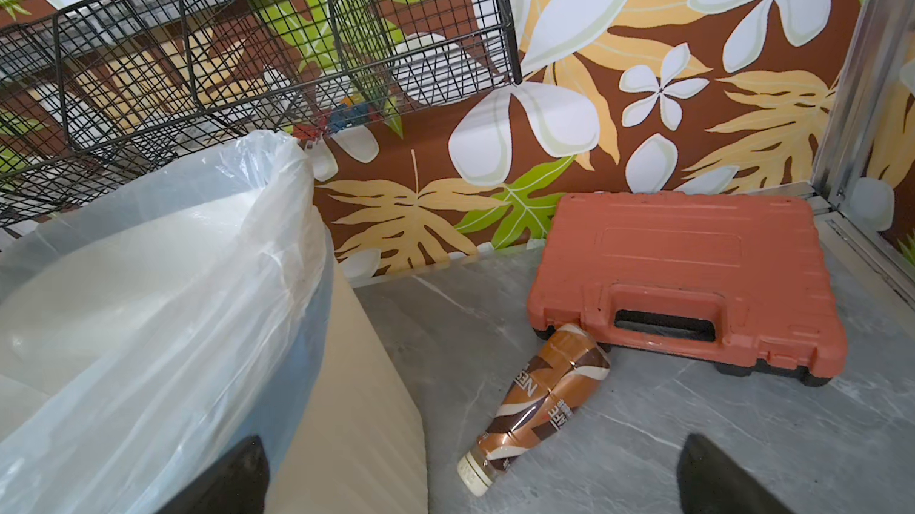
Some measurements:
Q: If you guide a person facing the camera toward the red-brown case seen at column 688, row 273 by clock directions, with 12 straight ahead, is it closer to 9 o'clock or 3 o'clock? Format: JSON
A: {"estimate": "9 o'clock"}
Q: If someone said the camera shows the brown bottle seen at column 542, row 399 on the gripper's right, would you agree or disagree? Format: JSON
A: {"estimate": "agree"}
